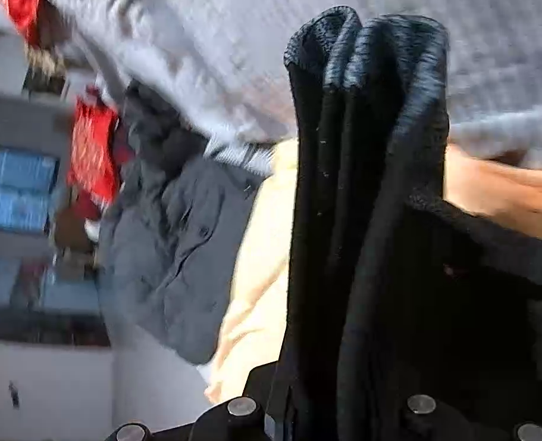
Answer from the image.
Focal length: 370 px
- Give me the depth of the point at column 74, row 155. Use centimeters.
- 138.7 centimeters
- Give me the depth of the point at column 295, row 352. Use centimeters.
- 8.7 centimeters
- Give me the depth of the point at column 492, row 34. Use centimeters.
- 14.9 centimeters
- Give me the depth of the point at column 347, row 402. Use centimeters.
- 7.4 centimeters
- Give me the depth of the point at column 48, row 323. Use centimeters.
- 373.6 centimeters
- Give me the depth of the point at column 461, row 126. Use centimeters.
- 23.8 centimeters
